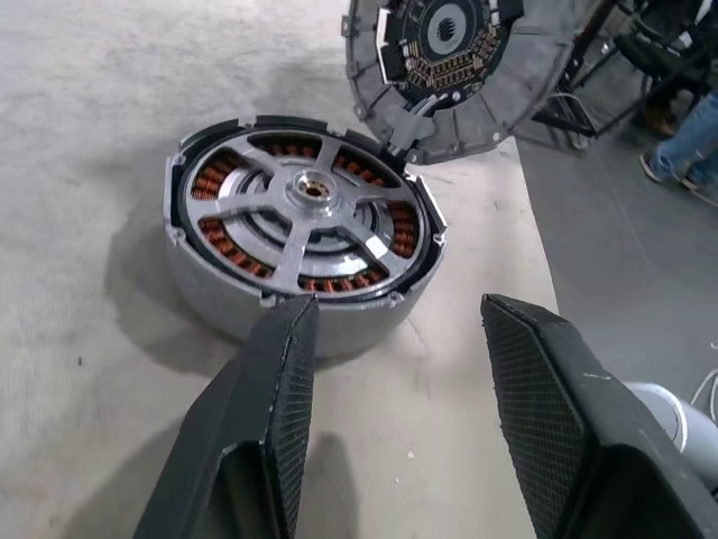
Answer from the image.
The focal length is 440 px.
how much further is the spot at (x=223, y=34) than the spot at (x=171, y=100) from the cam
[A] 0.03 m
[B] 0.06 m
B
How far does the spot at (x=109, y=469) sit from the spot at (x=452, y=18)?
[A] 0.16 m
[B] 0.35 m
A
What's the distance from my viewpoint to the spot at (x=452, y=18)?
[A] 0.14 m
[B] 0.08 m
A
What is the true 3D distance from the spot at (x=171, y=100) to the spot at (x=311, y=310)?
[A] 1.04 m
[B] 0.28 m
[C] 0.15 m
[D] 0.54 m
C
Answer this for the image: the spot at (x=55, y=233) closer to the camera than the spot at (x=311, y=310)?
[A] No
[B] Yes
A
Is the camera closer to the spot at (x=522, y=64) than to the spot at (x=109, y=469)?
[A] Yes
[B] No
B
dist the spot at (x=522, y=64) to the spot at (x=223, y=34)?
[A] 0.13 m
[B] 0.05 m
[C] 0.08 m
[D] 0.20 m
D
